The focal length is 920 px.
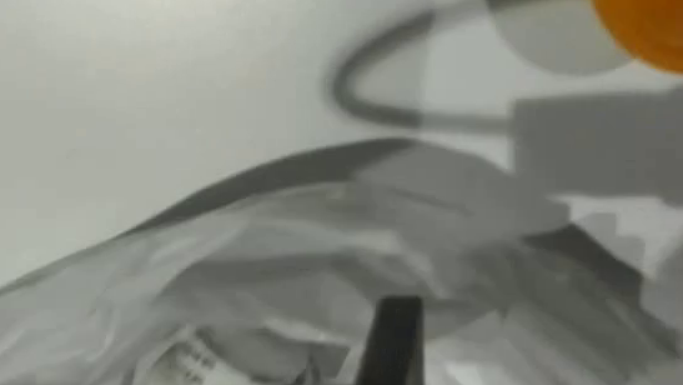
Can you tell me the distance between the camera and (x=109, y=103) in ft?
0.884

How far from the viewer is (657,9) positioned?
0.627 ft

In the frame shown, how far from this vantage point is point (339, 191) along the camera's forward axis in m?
0.258

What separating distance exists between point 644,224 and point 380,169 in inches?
3.17

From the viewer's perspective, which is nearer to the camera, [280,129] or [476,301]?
[476,301]

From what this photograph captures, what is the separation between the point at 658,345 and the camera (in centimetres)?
24.7

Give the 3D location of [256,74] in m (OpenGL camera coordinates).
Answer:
(-0.022, 0.033, -0.261)

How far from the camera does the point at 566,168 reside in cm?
26.0

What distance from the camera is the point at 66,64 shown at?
0.874ft

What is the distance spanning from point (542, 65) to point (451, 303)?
77 mm

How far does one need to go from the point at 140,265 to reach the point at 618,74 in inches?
5.30

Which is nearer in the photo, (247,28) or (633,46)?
(633,46)

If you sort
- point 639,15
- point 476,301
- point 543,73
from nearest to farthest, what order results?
point 639,15, point 476,301, point 543,73

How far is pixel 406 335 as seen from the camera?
0.464 ft

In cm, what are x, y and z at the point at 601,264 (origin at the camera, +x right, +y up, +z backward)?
(7.9, -2.2, -27.0)

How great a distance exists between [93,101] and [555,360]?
0.477ft

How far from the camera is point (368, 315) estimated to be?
219mm

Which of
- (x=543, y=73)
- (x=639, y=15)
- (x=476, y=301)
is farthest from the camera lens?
(x=543, y=73)

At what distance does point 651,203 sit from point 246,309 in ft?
0.403

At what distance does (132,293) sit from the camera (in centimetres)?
21.9

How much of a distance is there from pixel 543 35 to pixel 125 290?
12.5cm

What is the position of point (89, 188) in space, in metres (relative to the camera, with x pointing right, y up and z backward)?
(-0.071, 0.001, -0.280)
